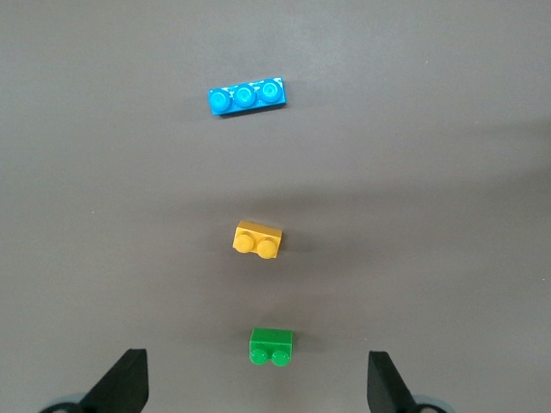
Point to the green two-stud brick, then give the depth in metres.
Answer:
(271, 346), 0.549 metres

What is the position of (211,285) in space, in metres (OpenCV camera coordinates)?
(-0.098, 0.121, 0.568)

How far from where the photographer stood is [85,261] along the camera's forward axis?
571mm

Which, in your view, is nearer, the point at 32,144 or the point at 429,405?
the point at 429,405

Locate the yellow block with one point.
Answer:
[258, 240]

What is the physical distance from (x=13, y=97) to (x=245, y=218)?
0.356 m

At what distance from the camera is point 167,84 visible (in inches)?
19.85

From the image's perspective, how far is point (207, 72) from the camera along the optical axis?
0.498m

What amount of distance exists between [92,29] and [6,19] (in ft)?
0.370

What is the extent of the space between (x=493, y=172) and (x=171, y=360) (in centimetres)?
56.5

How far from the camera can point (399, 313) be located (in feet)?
1.843

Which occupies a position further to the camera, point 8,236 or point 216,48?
point 8,236

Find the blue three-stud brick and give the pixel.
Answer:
(247,97)

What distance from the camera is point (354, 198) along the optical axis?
1.723 feet

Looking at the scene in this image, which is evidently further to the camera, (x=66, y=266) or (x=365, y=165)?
(x=66, y=266)

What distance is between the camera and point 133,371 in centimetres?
13.6

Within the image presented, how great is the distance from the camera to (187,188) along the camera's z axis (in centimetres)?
53.6

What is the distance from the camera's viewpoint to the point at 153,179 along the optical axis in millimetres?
535

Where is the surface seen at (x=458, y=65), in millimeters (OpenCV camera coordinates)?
(235, -181, 478)

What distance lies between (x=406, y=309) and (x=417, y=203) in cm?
16.6
